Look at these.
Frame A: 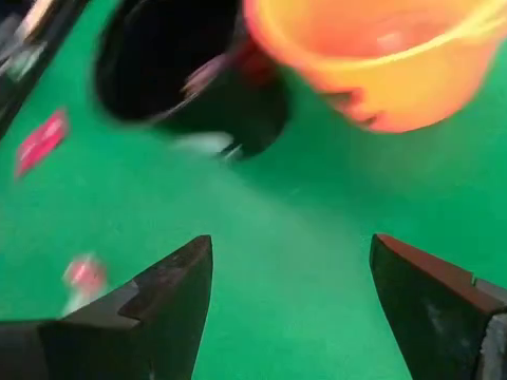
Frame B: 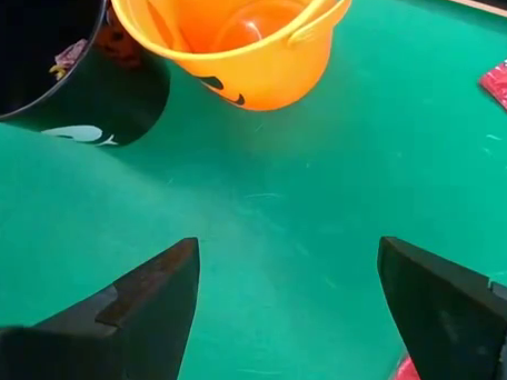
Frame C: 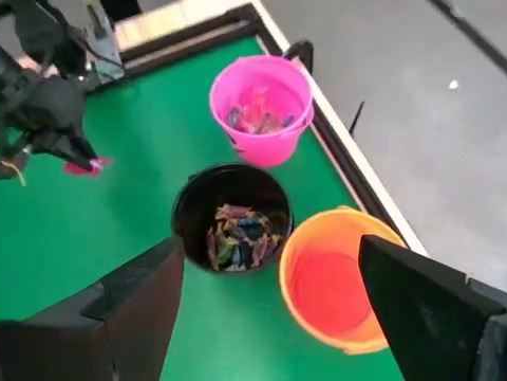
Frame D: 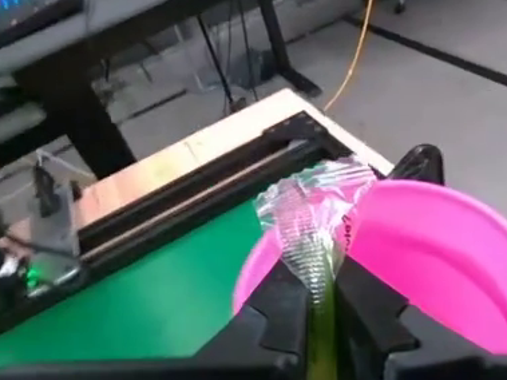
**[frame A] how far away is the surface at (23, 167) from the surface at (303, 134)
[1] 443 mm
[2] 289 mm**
[1]

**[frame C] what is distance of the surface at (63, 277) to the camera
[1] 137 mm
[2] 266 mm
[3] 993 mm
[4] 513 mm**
[4]

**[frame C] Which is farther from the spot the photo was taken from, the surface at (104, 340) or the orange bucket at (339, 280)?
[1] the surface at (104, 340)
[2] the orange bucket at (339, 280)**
[2]

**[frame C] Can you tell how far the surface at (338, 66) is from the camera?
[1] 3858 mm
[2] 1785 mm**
[2]

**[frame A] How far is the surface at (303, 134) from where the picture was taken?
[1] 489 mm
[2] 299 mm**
[2]

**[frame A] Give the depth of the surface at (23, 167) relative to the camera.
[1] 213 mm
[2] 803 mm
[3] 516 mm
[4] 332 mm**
[3]

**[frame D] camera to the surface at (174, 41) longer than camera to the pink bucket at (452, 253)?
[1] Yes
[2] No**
[1]

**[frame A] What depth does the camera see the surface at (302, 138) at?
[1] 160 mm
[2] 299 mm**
[2]

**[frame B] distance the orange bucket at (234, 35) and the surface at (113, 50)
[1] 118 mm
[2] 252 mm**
[1]

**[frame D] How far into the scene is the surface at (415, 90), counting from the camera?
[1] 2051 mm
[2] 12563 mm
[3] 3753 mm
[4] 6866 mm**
[1]

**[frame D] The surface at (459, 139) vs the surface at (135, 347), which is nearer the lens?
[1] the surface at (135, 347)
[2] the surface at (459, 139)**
[1]

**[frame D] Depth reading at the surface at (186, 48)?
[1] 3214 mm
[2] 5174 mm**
[1]

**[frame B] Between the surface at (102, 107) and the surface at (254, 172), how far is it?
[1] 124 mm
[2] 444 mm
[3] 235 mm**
[1]

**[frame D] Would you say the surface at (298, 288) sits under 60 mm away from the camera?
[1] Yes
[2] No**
[2]

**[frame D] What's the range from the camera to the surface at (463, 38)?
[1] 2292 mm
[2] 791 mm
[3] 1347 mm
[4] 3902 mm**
[1]

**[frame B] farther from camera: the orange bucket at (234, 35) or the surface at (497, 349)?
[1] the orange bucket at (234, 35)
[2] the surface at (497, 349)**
[1]

